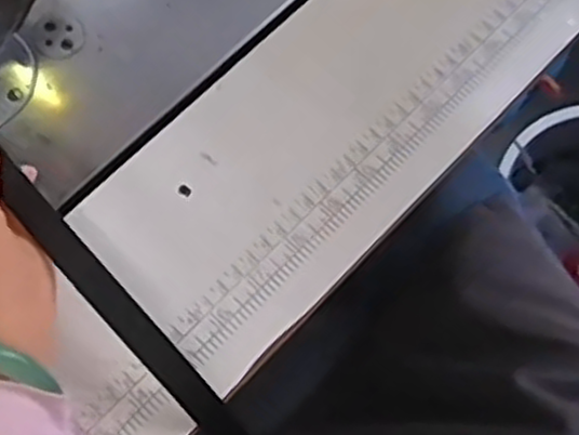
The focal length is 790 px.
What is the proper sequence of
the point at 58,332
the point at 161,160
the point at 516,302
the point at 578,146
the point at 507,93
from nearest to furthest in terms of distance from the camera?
the point at 58,332
the point at 161,160
the point at 507,93
the point at 516,302
the point at 578,146

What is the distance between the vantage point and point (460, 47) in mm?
425

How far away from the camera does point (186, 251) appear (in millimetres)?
371

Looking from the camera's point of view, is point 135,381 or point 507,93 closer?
point 135,381

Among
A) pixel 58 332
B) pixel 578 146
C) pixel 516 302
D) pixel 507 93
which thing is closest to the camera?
pixel 58 332

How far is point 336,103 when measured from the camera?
0.41 meters

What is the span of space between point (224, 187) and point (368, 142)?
0.08 meters

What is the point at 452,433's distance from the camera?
21.31 inches

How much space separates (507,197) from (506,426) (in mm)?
171

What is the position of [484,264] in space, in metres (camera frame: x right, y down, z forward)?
(0.139, 0.034, 0.594)

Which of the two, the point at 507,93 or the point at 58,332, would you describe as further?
the point at 507,93

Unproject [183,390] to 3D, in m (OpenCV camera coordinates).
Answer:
(-0.045, 0.073, 0.332)

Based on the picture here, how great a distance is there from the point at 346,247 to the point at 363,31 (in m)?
0.12

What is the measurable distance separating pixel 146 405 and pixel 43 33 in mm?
197

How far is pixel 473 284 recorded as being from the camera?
59.1 centimetres

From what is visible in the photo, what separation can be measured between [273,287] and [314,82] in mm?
110

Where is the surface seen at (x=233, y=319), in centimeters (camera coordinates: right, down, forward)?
(-2.6, 4.7, 36.3)

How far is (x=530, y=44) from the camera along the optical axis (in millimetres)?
434

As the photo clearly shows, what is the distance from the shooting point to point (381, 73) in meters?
0.41

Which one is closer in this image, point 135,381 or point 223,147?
point 135,381

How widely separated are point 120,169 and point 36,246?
0.07m

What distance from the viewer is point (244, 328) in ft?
1.19

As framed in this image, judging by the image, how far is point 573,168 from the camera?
3.566ft
